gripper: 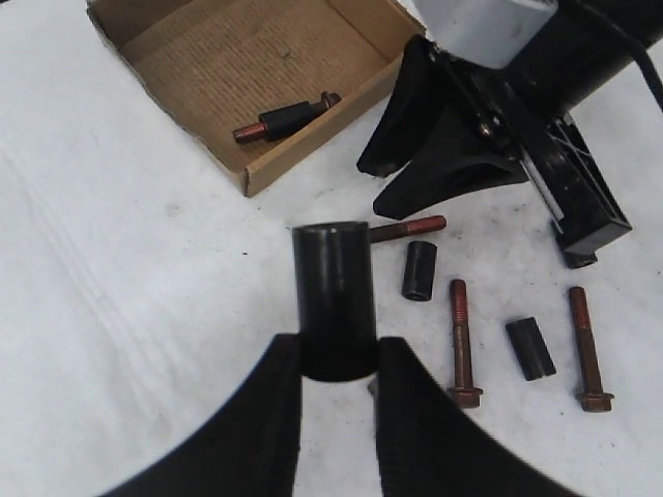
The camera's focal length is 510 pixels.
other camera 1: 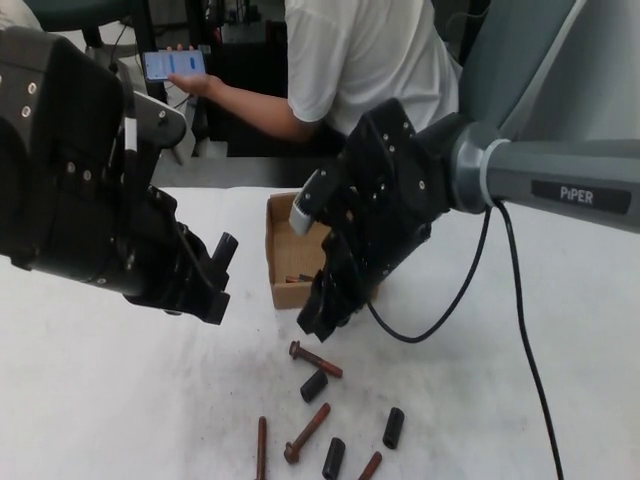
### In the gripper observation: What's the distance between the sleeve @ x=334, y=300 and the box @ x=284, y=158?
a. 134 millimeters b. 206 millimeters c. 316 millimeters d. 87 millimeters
b.

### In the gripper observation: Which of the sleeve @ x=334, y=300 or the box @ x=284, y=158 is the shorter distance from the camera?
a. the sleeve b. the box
a.

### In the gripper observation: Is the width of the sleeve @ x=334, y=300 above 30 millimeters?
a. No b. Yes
a.

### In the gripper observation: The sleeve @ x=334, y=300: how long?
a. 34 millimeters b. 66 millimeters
a.

